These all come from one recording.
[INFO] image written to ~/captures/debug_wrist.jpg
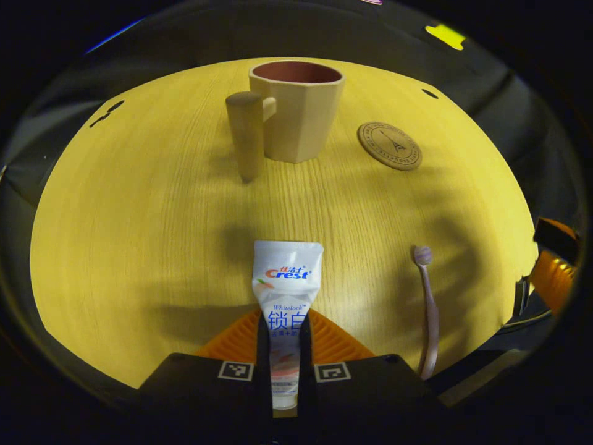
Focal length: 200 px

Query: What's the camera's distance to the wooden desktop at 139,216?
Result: That's 6.3 inches.
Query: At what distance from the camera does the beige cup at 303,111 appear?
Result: The camera is 5.0 inches from the beige cup at 303,111.
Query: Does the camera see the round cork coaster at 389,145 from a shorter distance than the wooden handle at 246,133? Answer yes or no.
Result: no
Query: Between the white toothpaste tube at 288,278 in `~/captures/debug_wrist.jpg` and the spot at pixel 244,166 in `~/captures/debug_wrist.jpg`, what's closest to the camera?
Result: Going with the white toothpaste tube at 288,278 in `~/captures/debug_wrist.jpg`.
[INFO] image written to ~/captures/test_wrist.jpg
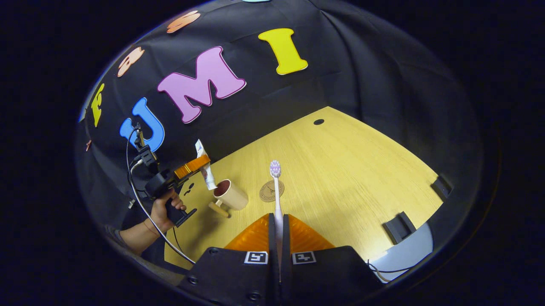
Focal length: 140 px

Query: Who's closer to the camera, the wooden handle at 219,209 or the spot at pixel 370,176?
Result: The nearer one is the spot at pixel 370,176.
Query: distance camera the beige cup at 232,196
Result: Around 15.5 inches.
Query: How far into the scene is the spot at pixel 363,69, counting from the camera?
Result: I'd estimate 16.7 inches.
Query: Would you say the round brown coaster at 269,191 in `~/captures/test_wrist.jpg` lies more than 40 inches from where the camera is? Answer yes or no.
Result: no
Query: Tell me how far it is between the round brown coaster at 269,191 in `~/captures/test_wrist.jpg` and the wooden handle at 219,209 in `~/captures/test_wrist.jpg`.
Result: Looks like 7.1 inches.
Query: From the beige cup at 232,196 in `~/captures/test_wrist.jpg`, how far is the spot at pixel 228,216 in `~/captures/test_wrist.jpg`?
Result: Somewhere around 3.9 inches.
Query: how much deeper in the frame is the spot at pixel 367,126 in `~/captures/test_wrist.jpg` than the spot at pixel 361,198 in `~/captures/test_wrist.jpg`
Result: Around 6.5 inches deeper.
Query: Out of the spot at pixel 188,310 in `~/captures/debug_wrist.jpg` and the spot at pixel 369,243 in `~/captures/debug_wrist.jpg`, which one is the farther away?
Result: The spot at pixel 369,243 in `~/captures/debug_wrist.jpg`, by depth.
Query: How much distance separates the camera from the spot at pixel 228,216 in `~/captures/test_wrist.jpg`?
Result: The depth is 16.2 inches.
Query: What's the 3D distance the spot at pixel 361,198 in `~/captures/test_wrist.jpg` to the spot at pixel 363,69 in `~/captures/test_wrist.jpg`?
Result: Approximately 26.4 inches.
